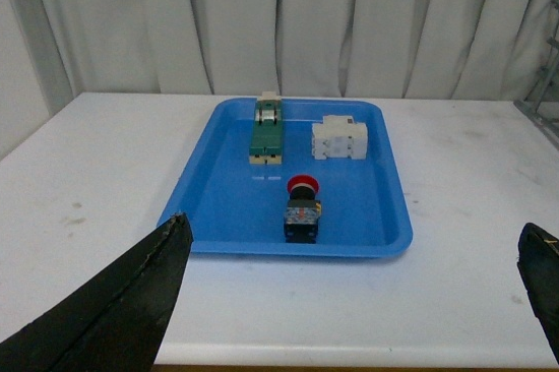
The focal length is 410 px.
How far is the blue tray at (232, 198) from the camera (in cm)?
49.7
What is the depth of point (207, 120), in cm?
67.1
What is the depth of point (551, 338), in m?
0.09
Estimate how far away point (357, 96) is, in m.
0.73
